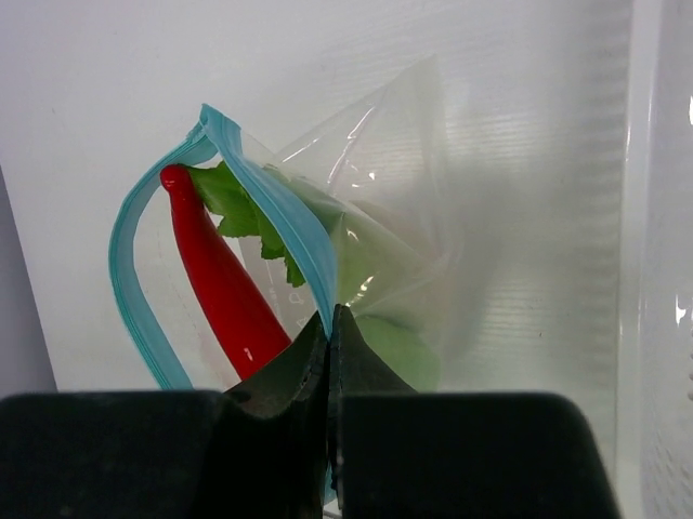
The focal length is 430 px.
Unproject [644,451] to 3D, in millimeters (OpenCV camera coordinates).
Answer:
(174, 111, 248)

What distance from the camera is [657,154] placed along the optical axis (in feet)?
0.707

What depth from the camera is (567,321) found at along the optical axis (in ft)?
0.833

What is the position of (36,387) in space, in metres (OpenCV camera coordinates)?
(-0.460, 0.184, 0.622)

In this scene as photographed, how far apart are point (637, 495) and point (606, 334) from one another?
103 millimetres

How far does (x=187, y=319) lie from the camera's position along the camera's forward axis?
42.6 centimetres

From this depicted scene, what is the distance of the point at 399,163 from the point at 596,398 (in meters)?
0.190

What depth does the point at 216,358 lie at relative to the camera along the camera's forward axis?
1.367ft

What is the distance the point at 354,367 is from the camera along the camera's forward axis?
9.1 centimetres

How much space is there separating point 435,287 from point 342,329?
17.5 centimetres

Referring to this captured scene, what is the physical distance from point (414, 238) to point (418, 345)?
7.5cm

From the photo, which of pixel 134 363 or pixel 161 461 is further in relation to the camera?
pixel 134 363

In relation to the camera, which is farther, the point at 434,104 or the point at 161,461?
the point at 434,104

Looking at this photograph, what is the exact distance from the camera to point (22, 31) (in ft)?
1.500

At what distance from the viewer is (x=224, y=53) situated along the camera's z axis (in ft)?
1.099

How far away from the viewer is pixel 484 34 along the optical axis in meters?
0.243

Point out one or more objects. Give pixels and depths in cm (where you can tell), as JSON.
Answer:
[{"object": "chili", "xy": [222, 288]}, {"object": "zipper strip", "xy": [293, 227], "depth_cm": 13.2}]

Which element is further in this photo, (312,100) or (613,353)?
(312,100)
